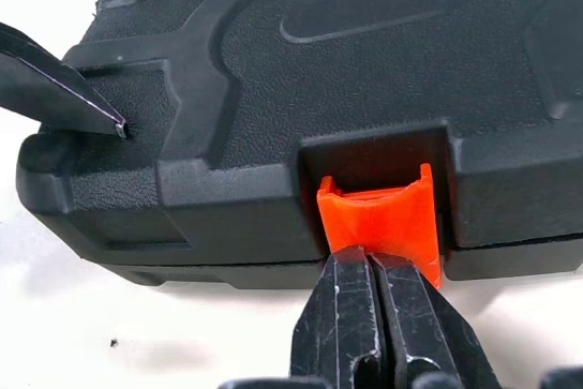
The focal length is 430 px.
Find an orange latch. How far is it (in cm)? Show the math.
Pixel: (379, 217)
Edge pixels: (325, 237), (436, 225)
Apparent size = √((436 - 325)² + (237 - 225)²) = 112 px
Physical size ≈ 2.6 cm
Distance from the camera = focal length · physical size / apparent size = 430 · 2.6 / 112 = 10.0 cm
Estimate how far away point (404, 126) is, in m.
0.096
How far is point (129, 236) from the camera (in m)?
0.131
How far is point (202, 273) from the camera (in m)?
0.143
